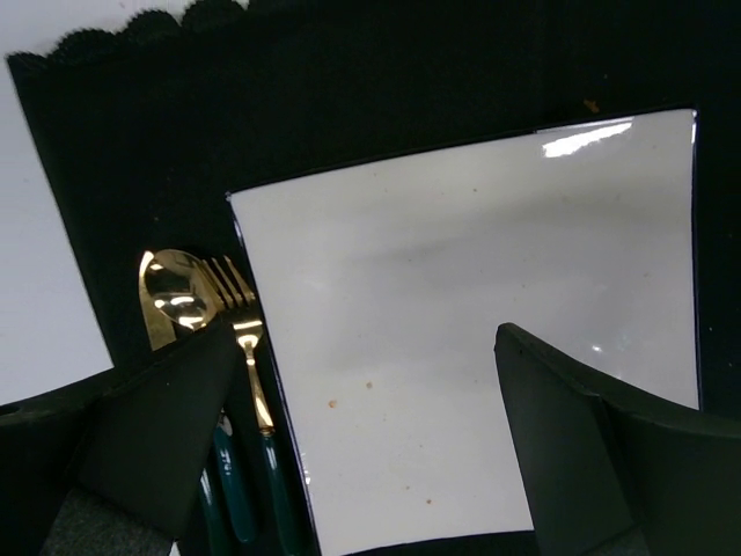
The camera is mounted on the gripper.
The remaining forward travel before the fingers are even with the gold spoon seen at [171, 294] is 6.1cm.
In the gripper's forward direction, the gap from the tips to the white square plate seen at [463, 254] measures 7.2cm.
For the fingers to line up with the white square plate seen at [463, 254], the hand should shift 4.6cm to the right.
